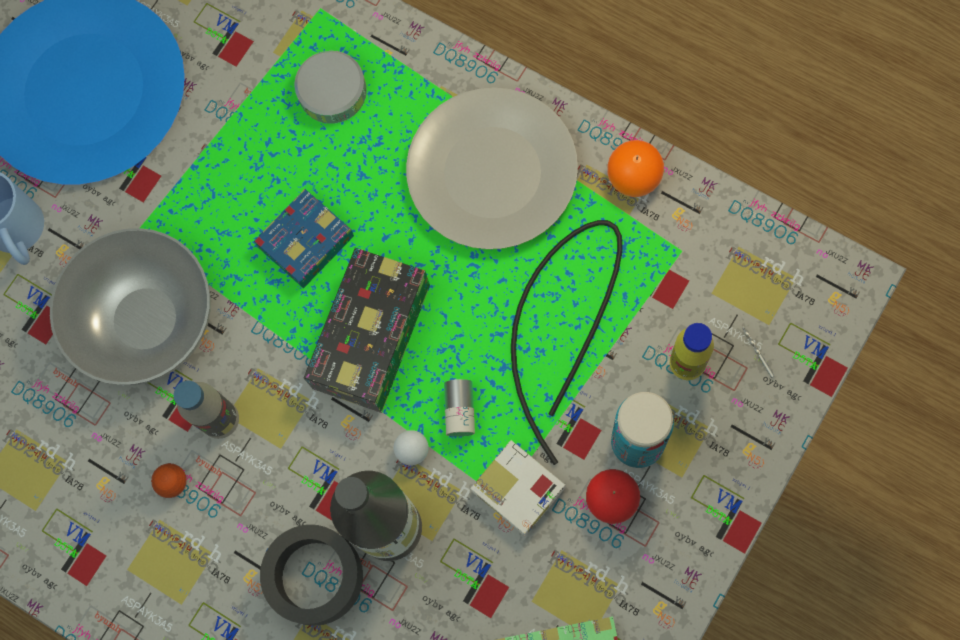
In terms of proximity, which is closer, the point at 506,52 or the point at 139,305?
the point at 139,305

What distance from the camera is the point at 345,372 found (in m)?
1.576

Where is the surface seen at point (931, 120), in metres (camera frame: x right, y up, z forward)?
(0.794, 0.351, 2.456)

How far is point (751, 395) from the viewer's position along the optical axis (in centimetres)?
160.8

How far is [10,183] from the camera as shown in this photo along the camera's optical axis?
162.5 cm

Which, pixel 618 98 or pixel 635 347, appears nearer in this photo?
pixel 635 347

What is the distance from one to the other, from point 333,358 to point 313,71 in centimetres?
36.9

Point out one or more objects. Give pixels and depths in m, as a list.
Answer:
- ball (168, 480): 1.581 m

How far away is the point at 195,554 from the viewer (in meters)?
1.598

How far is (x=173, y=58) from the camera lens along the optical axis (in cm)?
174.1

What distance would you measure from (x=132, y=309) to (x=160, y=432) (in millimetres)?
154

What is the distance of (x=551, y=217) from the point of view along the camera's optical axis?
5.428ft

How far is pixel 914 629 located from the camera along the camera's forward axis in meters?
2.241

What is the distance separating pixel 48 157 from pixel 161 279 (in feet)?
0.712

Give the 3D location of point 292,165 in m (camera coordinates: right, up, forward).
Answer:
(-0.230, 0.189, 1.710)

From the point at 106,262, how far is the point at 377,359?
35.8 cm

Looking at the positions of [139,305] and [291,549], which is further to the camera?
[139,305]

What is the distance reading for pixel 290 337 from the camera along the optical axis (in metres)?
1.656
